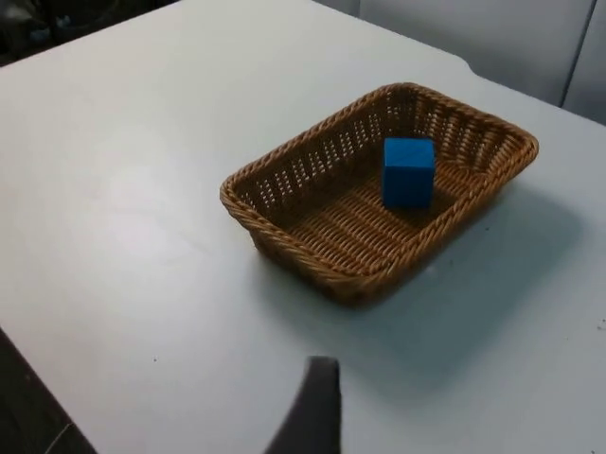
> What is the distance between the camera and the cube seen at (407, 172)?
From the lens, the cube seen at (407, 172) is about 58.8 cm away.
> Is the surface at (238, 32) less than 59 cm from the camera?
no
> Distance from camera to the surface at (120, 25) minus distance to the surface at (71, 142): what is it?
Along the viewing axis, the surface at (120, 25) lies beyond the surface at (71, 142) by 25.2 cm.
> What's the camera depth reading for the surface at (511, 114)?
The range from the camera to the surface at (511, 114) is 76.0 cm.
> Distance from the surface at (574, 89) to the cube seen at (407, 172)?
The distance from the cube seen at (407, 172) to the surface at (574, 89) is 37.3 cm.
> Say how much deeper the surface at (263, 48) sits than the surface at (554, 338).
Behind the surface at (554, 338), at a greater camera distance, sits the surface at (263, 48), by 40.6 cm.
